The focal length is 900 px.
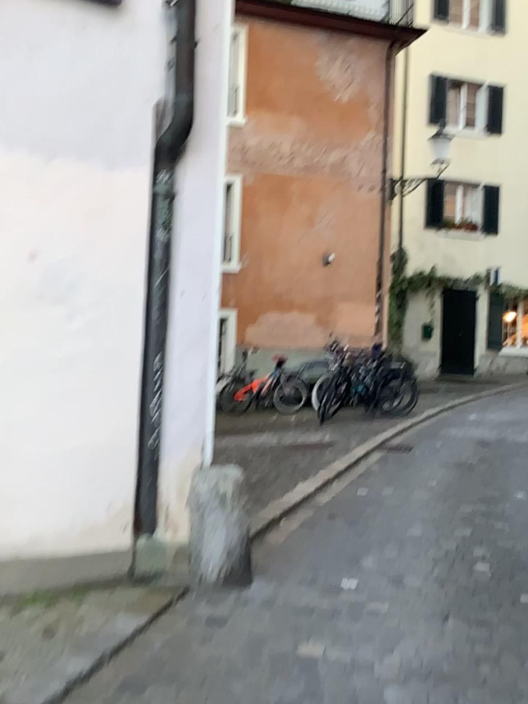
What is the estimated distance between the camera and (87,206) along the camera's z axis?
4.03m

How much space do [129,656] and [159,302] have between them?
5.35 ft

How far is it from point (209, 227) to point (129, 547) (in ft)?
5.07

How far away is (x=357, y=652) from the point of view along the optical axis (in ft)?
11.6

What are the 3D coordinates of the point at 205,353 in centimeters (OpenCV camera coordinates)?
(-28, 1, 434)

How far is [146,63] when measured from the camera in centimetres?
419

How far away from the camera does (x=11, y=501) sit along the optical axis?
385cm

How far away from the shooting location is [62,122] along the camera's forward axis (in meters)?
3.96

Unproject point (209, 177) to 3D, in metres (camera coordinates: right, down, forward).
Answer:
(-0.26, -0.84, 4.35)

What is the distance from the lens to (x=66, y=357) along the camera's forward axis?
3977mm

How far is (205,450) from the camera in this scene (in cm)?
438

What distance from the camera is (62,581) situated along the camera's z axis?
395cm

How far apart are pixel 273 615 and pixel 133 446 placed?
3.23 feet

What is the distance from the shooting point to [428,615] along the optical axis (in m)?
4.01

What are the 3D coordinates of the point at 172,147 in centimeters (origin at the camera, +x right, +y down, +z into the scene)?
(-43, -96, 425)
